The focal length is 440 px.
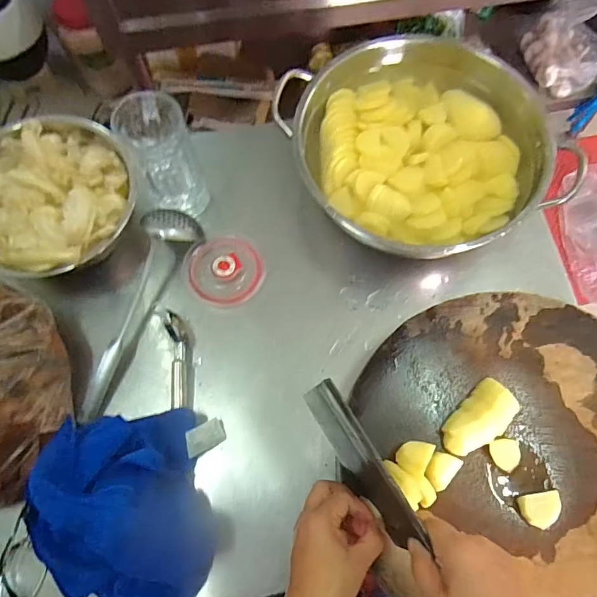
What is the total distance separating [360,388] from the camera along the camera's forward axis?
18.57 inches

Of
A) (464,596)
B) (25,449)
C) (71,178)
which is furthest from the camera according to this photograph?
(71,178)

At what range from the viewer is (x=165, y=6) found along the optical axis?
1630 millimetres

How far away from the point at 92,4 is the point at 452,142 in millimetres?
812

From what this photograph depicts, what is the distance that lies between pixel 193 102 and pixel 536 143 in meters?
1.073

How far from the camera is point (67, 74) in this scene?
164.9 centimetres

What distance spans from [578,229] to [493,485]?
133.7 cm

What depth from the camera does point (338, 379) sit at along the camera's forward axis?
0.515 metres

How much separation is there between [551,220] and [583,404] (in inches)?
49.29

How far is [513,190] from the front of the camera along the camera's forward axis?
0.561 meters

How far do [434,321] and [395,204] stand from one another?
0.495ft

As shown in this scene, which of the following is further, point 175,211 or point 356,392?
point 175,211

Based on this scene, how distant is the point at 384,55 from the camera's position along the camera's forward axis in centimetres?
54.3

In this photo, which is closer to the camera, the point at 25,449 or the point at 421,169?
the point at 25,449

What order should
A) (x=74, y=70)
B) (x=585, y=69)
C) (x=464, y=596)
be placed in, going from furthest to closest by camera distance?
(x=74, y=70) > (x=585, y=69) > (x=464, y=596)

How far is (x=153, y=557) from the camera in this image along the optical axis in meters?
0.412

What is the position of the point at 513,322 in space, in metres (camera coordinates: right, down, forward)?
(0.250, 0.030, 0.500)

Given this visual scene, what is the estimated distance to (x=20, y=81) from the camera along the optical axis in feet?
5.164

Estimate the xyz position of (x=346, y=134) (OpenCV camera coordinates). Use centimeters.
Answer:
(6.4, -20.5, 60.0)

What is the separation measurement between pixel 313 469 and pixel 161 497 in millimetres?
163

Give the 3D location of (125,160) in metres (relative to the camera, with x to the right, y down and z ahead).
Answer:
(-0.206, -0.160, 0.575)

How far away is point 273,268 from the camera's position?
59.2cm

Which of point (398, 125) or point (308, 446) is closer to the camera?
point (308, 446)
